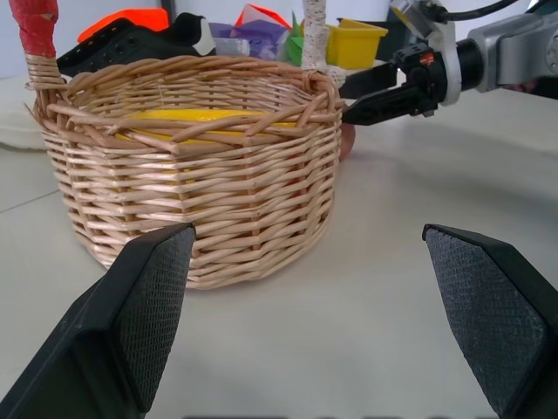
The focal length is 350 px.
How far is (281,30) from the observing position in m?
0.711

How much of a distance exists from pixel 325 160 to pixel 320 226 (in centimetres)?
5.0

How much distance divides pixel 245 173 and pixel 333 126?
6.8 centimetres

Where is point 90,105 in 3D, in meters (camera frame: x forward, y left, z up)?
(0.257, 0.142, 0.078)

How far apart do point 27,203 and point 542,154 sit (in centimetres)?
55.3

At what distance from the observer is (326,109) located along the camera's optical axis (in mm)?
212

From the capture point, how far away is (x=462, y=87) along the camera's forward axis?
12.41 inches

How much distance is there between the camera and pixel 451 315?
90mm

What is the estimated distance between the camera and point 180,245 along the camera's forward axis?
94 millimetres

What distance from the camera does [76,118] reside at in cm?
17.7

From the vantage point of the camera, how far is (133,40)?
1.261 ft

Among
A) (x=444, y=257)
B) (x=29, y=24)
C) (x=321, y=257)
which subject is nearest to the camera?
(x=444, y=257)

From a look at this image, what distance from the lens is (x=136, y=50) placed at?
38.5 cm

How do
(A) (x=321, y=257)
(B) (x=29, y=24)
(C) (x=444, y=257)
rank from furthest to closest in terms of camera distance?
(A) (x=321, y=257) → (B) (x=29, y=24) → (C) (x=444, y=257)

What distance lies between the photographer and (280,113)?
0.177 meters

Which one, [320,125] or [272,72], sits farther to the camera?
[272,72]

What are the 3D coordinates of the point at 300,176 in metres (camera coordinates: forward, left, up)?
(0.201, -0.012, 0.019)

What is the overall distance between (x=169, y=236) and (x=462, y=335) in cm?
7.6

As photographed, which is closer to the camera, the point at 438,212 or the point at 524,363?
the point at 524,363

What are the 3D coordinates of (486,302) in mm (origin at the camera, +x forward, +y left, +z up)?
(74, -45, -20)

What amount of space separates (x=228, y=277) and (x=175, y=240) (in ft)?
0.403

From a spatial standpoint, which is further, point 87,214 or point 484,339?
point 87,214

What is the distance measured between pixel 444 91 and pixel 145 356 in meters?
0.326
